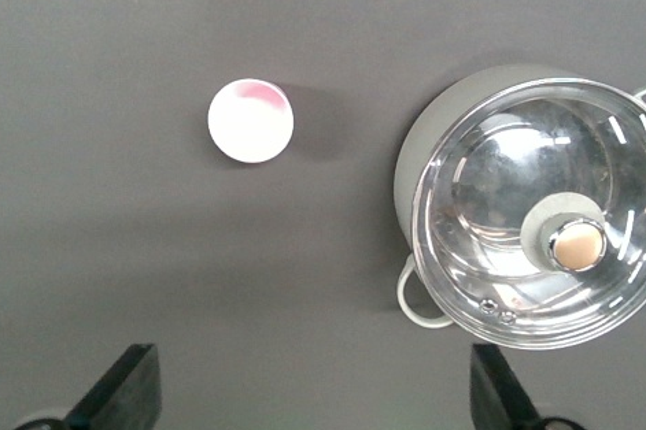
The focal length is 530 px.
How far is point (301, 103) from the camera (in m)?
0.560
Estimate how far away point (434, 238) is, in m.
0.478
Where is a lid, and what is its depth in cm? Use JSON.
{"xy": [550, 204], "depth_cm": 41.4}
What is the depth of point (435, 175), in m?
0.453
